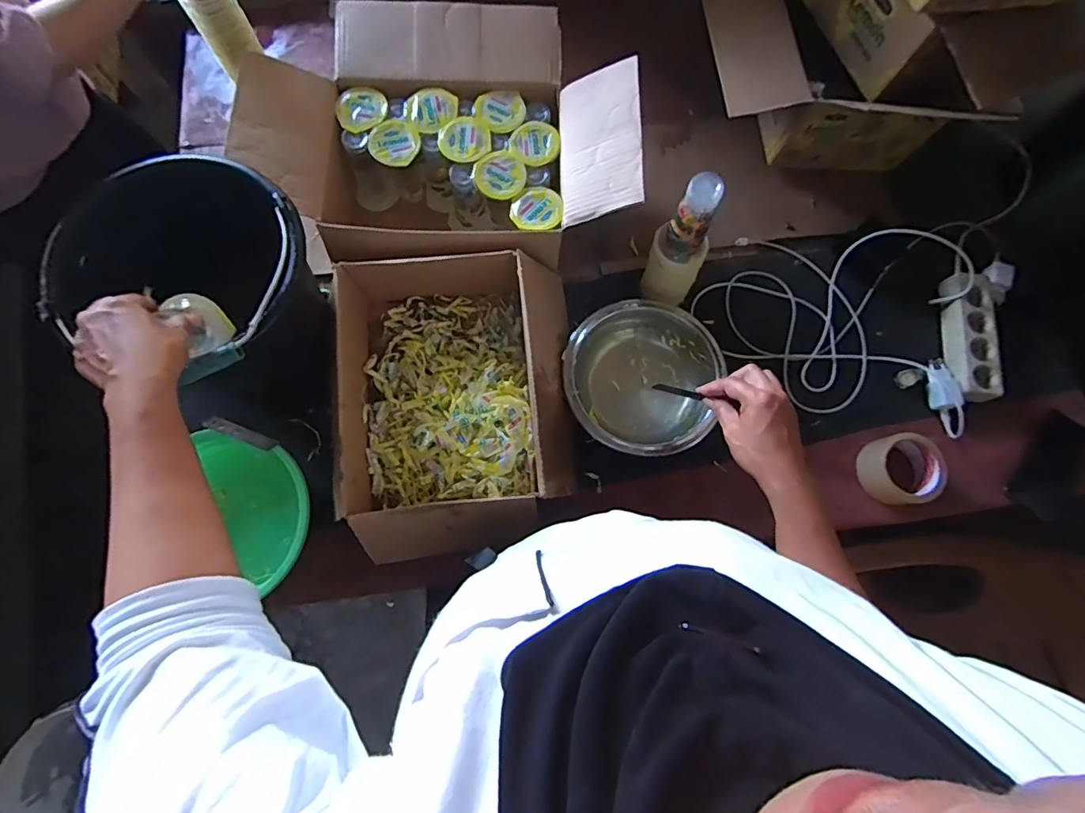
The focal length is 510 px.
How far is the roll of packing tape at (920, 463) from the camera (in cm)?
73.7
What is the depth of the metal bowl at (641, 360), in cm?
75.9
